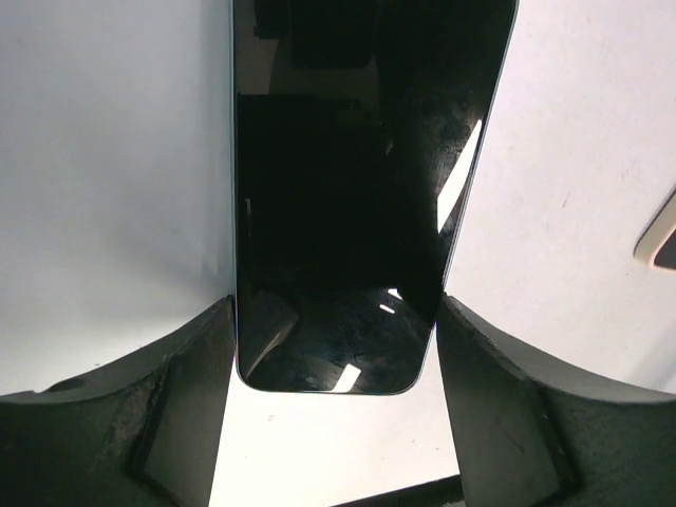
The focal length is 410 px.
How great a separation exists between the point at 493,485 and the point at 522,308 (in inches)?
6.59

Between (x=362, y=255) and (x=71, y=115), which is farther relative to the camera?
(x=362, y=255)

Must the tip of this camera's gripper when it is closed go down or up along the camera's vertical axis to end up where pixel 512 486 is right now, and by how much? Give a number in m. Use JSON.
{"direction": "down", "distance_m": 0.029}

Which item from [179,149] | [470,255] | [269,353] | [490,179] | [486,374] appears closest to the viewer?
[486,374]

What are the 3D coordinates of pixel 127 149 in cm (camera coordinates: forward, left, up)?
(11.1, 5.8, 2.9)

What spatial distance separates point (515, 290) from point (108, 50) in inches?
8.37

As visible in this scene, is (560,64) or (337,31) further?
(560,64)

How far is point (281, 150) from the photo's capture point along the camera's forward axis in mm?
115

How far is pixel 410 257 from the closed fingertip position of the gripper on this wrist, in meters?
0.03

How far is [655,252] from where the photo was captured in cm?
25.3

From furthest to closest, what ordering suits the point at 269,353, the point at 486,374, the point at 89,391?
the point at 269,353 > the point at 486,374 > the point at 89,391

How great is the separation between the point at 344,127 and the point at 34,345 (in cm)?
11.8

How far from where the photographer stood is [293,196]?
12.2 cm

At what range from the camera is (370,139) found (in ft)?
0.38

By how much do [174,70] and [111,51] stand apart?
1.4 centimetres

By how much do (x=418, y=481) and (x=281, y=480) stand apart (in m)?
0.13

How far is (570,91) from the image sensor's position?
16.8 centimetres

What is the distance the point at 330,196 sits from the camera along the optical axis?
0.12 m

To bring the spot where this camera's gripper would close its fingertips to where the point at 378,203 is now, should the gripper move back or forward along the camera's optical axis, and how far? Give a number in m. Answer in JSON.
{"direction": "back", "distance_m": 0.025}

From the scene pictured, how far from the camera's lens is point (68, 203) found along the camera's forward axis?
11.2 cm

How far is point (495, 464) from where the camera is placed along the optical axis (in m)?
0.09

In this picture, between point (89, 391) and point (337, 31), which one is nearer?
point (89, 391)

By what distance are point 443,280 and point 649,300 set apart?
0.27 meters

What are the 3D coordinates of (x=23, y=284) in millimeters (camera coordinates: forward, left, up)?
(118, 92, -8)

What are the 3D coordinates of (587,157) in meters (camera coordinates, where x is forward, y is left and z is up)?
(0.194, -0.117, 0.047)

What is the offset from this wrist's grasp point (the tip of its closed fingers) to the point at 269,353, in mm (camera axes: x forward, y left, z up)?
(1, 24, -18)

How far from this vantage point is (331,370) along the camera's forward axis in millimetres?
158
